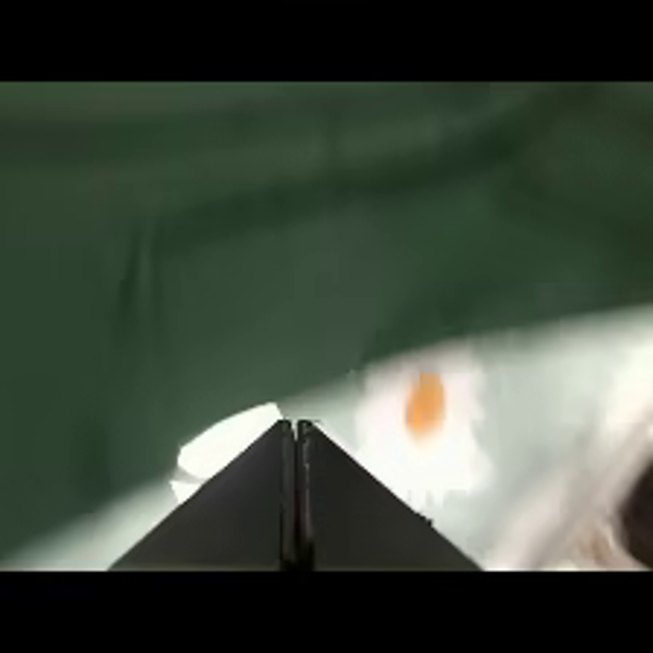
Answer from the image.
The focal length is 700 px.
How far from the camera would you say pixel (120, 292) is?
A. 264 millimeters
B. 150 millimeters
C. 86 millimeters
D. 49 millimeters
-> A.
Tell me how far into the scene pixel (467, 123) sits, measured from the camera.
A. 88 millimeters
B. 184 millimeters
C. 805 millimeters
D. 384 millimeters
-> D.
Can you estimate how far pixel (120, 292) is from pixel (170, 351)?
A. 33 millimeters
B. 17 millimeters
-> A.
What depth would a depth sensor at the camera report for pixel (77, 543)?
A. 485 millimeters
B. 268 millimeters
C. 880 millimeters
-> B.
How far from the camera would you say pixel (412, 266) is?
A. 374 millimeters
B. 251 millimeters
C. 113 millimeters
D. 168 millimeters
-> A.
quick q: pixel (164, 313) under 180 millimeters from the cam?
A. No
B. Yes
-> A.
